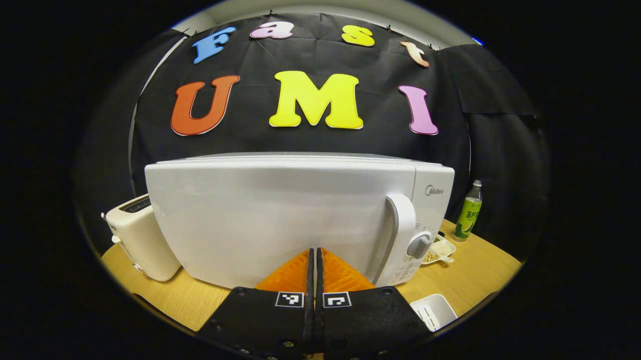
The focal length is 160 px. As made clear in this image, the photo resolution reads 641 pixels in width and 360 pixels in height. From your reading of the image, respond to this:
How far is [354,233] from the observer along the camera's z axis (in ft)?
0.466

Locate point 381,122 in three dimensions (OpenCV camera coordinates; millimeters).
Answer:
(237, -262, 542)

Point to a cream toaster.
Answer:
(140, 235)

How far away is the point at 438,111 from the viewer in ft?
1.793

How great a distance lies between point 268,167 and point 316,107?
49.4 centimetres

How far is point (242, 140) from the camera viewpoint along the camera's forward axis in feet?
1.598

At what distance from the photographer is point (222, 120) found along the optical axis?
0.457 meters

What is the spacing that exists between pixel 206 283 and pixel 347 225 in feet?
0.882

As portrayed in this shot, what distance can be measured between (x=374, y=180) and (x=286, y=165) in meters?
0.074

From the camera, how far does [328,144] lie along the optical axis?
1.799ft

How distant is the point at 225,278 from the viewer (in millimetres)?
153

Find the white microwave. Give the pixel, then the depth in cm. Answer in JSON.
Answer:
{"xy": [280, 220], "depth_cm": 13.2}

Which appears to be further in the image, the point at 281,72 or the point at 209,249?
the point at 281,72

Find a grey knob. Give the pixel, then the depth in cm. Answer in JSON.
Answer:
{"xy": [420, 245], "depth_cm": 15.5}

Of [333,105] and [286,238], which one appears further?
[333,105]

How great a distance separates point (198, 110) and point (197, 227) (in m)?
0.575

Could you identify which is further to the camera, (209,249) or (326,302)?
(209,249)

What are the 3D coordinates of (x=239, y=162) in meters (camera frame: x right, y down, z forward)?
(-0.066, -0.019, 0.119)

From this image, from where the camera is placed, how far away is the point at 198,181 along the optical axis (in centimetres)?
11.7

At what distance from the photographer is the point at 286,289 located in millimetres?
78
